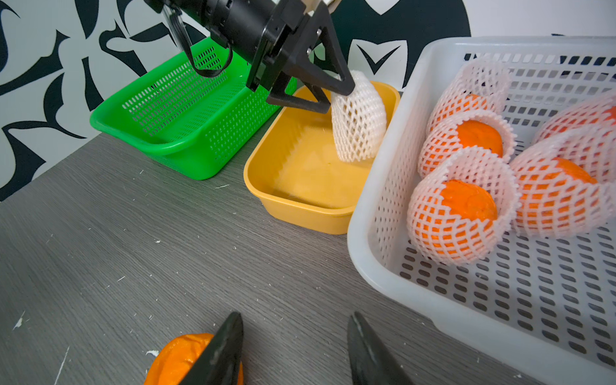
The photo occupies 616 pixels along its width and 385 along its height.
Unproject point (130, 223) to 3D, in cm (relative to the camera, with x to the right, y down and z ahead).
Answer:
(-28.2, 4.5, 33.5)

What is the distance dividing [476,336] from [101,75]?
82.8 cm

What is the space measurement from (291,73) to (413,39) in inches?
13.19

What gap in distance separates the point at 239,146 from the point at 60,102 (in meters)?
0.495

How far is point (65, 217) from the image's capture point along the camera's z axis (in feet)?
1.198

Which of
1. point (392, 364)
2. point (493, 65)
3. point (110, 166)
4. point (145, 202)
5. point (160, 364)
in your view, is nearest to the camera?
point (392, 364)

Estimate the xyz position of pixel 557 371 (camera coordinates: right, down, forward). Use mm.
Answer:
(109, 73, 100)

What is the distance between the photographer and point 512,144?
0.728 feet

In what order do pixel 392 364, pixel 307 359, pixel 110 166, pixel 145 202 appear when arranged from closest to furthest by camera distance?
pixel 392 364 < pixel 307 359 < pixel 145 202 < pixel 110 166

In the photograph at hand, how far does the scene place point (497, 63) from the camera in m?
0.256

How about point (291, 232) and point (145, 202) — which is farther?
point (145, 202)

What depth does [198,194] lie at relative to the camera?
13.78 inches

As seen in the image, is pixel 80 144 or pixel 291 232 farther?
pixel 80 144

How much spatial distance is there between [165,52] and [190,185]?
54.0 cm

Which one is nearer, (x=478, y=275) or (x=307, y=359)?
(x=307, y=359)

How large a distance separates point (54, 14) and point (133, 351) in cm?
67.3

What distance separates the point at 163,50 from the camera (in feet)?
2.141

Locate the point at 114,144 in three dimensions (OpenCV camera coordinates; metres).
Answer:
(-0.445, -0.103, 0.487)

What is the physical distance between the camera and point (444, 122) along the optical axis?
0.254 meters

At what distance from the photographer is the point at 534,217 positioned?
0.207m

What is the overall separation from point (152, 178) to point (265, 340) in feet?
1.128

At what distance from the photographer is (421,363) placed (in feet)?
0.618

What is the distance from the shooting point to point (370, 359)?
68mm
